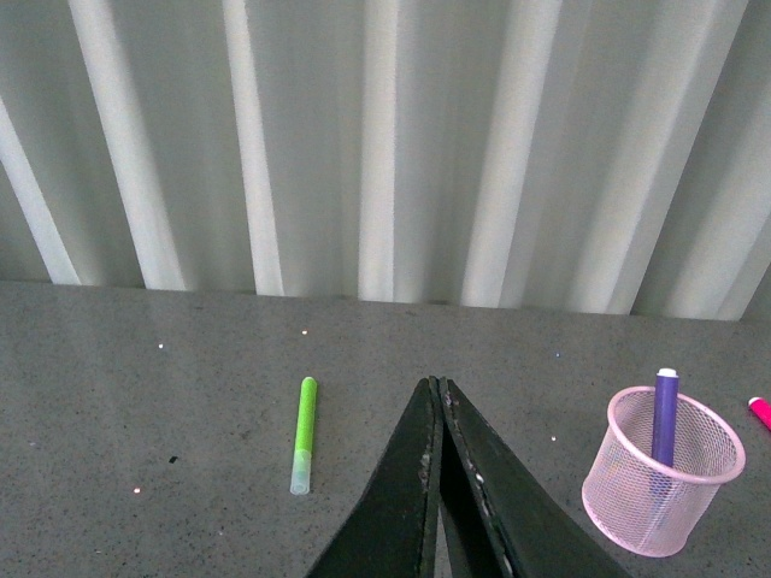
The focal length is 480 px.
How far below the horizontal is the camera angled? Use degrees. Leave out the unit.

29

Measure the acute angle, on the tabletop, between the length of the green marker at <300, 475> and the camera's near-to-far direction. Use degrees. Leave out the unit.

5

